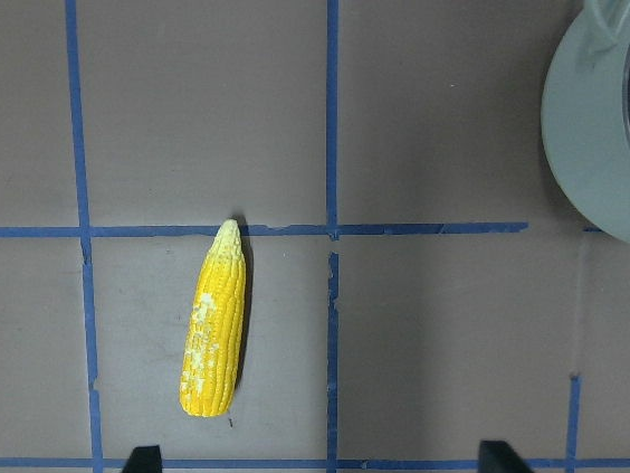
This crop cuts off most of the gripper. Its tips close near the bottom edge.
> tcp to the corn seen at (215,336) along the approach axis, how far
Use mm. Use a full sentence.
The remaining forward travel before the fingers are even with the corn seen at (215,336) is 302 mm.
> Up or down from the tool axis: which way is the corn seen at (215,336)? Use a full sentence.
To aim directly at the corn seen at (215,336), the end effector must shift, in its own frame, down.
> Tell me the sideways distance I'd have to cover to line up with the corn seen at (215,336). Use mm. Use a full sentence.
The side offset from the fingertips to the corn seen at (215,336) works out to 69 mm to the left.
